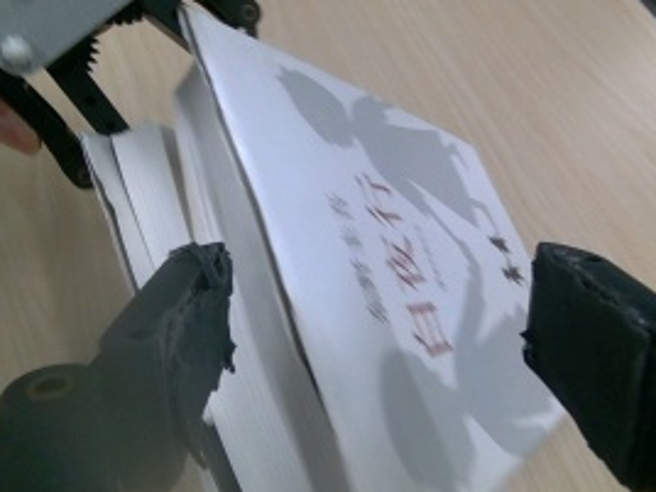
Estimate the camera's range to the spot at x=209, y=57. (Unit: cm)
Around 15.3 centimetres.
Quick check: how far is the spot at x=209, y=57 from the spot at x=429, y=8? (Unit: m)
Around 0.321 metres.
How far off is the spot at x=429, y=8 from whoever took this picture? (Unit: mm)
Around 421 millimetres.
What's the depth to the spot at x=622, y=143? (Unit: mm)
Around 390 millimetres.
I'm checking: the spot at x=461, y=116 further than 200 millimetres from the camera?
Yes.
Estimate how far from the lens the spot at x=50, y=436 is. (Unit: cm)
Around 5.4 centimetres.
